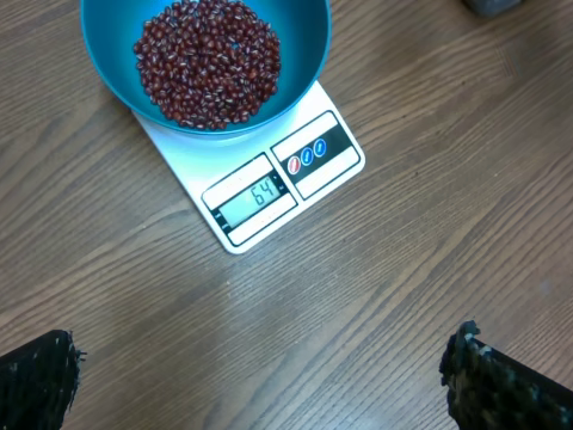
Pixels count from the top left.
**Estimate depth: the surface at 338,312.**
In camera coordinates, the surface at 338,312 has a depth of 35.3 cm.

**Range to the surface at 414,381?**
The image puts the surface at 414,381 at a depth of 35.9 cm.

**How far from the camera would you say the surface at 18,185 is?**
In camera coordinates, the surface at 18,185 has a depth of 31.5 cm.

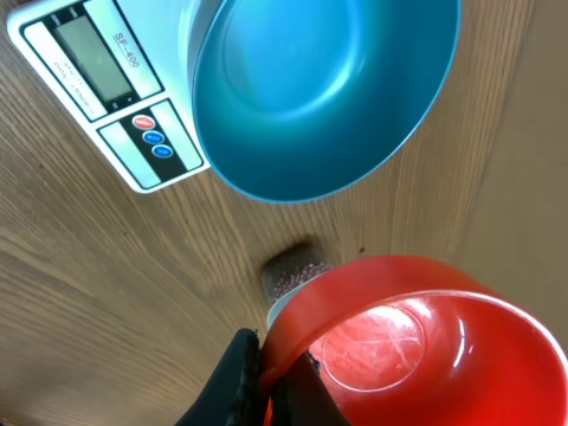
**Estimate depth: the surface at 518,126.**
In camera coordinates, the surface at 518,126 has a depth of 49.4 cm.

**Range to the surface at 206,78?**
The image puts the surface at 206,78 at a depth of 23.6 cm.

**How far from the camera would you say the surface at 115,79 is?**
In camera coordinates, the surface at 115,79 has a depth of 24.0 cm.

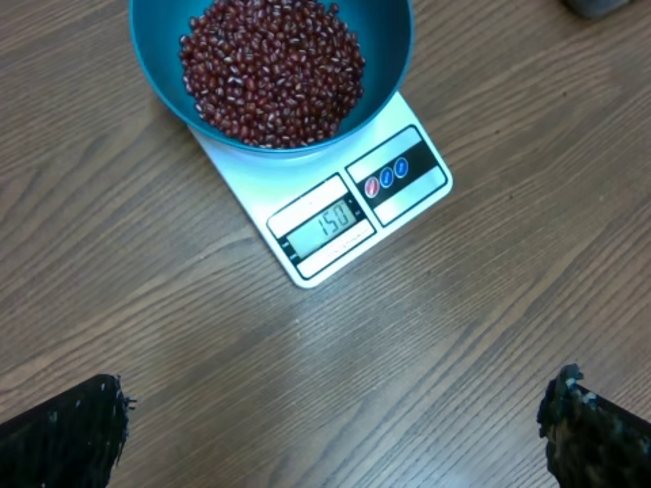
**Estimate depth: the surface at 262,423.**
In camera coordinates, the surface at 262,423 has a depth of 33.0 cm.

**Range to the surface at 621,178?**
The image puts the surface at 621,178 at a depth of 38.4 cm.

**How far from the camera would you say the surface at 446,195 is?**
In camera coordinates, the surface at 446,195 has a depth of 36.6 cm.

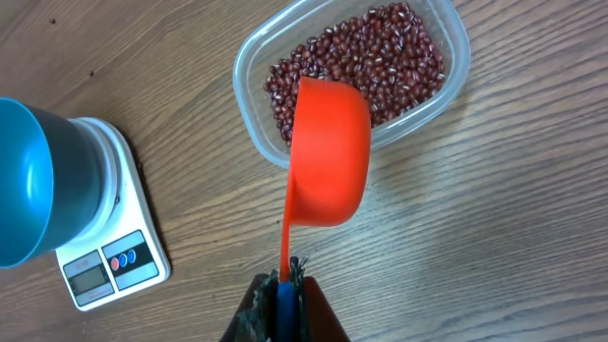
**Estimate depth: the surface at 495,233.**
In camera coordinates, the surface at 495,233 has a depth of 25.7 cm.

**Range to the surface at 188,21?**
The image puts the surface at 188,21 at a depth of 36.4 cm.

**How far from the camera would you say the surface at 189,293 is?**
In camera coordinates, the surface at 189,293 has a depth of 35.6 cm.

